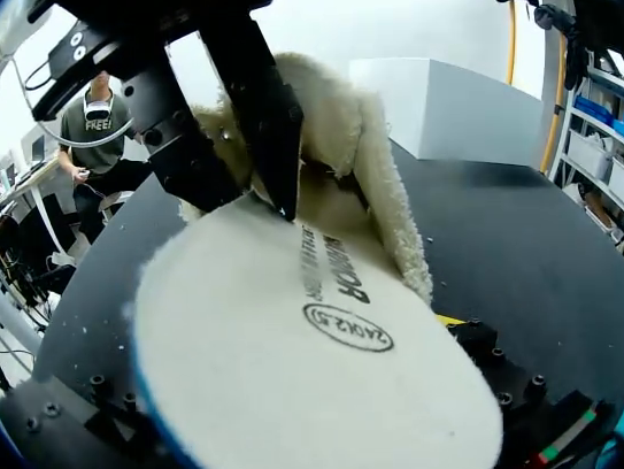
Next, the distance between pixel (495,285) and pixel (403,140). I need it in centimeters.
26.4 cm
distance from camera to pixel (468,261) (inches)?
5.9 in
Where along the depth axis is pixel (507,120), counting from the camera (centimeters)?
25.8 cm
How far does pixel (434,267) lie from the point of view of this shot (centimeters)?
14.9 cm
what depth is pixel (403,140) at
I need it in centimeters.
32.5 cm
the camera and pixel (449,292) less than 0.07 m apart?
nope
